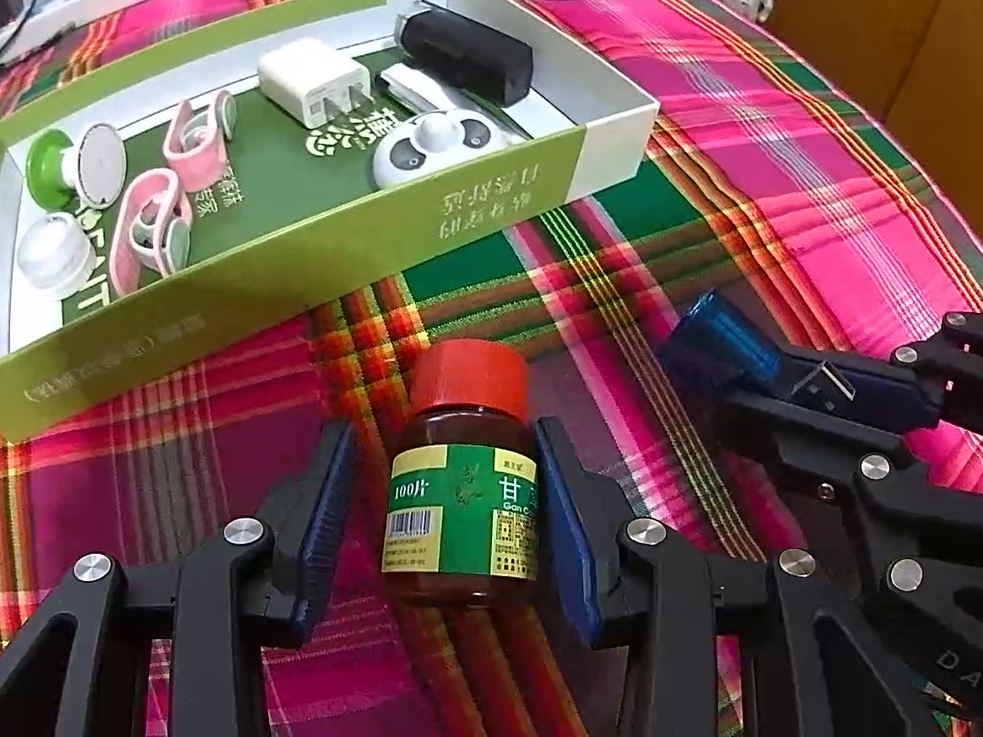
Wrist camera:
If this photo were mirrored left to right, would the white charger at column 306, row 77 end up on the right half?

Yes.

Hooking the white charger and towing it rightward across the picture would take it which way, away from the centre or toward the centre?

Toward the centre.

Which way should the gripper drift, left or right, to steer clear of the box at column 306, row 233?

Right.

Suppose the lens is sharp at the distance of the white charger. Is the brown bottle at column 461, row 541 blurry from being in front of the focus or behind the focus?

In front of the focus.

